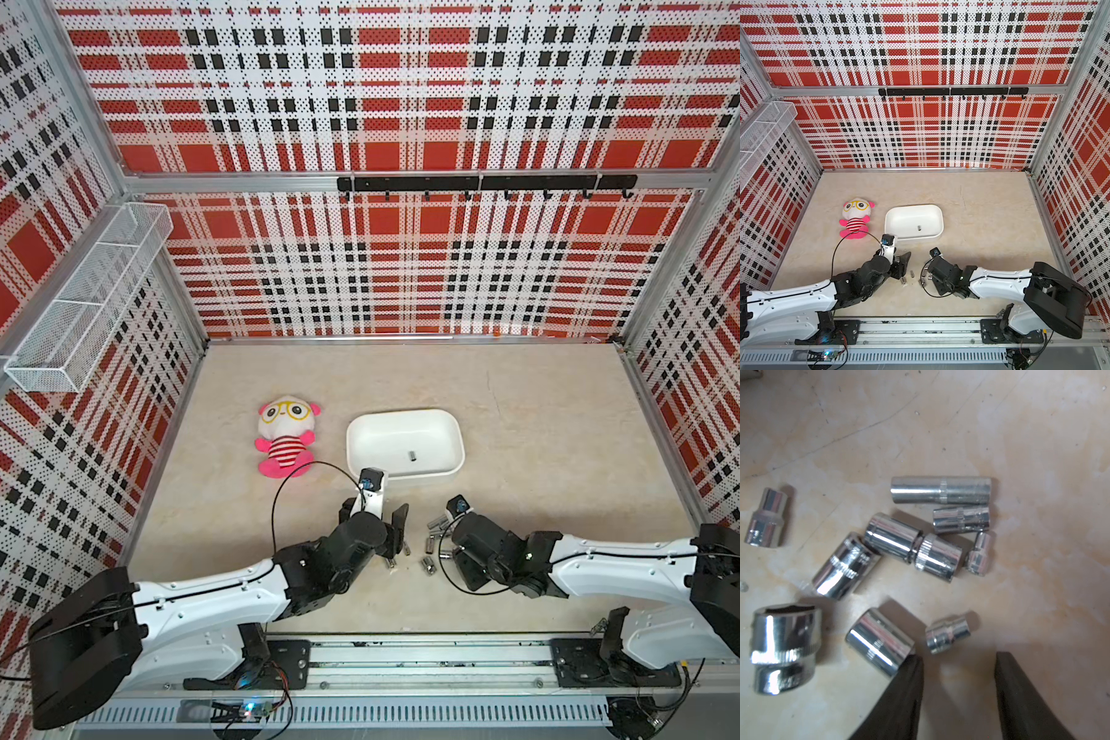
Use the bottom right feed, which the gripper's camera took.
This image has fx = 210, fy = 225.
- Should the gripper go up or down in the onboard camera view so it's aimed squarely at the loose sockets @ column 912, row 547? Format: JSON
- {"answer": "up"}
- Which is nearer the gripper, the long socket @ column 939, row 490 or the medium socket @ column 883, row 642? Format: JSON
- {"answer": "medium socket"}
- Is the gripper lined up with the short socket @ column 948, row 632 to within 1.2 inches? Format: JSON
- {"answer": true}
